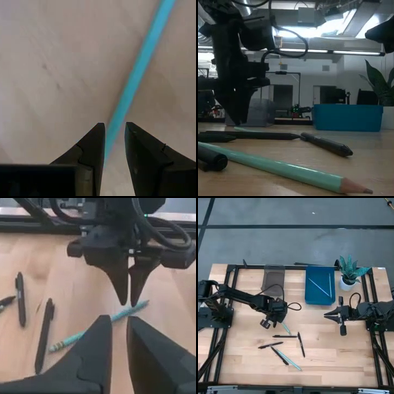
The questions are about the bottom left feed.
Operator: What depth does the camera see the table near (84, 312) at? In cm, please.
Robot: 42.7 cm, roughly.
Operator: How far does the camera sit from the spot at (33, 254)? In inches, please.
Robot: The spot at (33, 254) sits about 22.8 in away.
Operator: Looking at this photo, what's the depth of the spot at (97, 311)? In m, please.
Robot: I'd estimate 0.430 m.
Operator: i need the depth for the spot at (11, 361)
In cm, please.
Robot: 34.0 cm.
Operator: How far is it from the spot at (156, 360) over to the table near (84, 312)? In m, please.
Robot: I get 0.356 m.
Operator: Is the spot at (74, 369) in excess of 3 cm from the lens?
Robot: Yes
